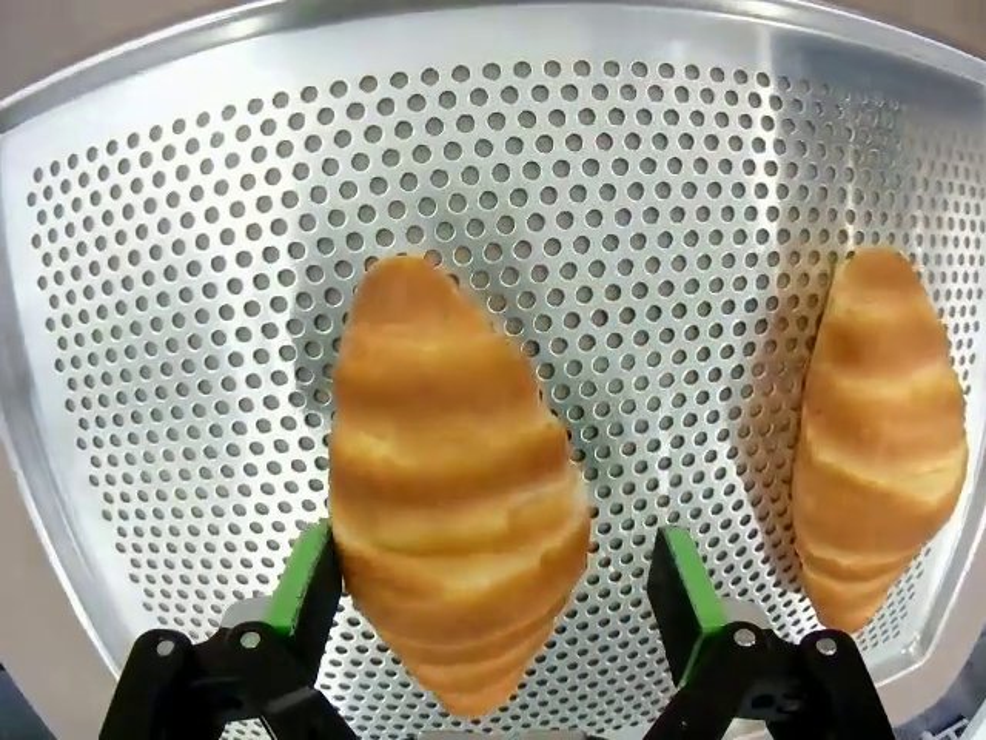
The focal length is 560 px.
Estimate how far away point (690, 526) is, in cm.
17.9
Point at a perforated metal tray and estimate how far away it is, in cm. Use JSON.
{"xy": [644, 181], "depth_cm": 14.3}
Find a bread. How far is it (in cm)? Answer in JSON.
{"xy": [459, 509], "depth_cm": 12.0}
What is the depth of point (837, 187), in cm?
14.7
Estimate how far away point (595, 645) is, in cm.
19.2
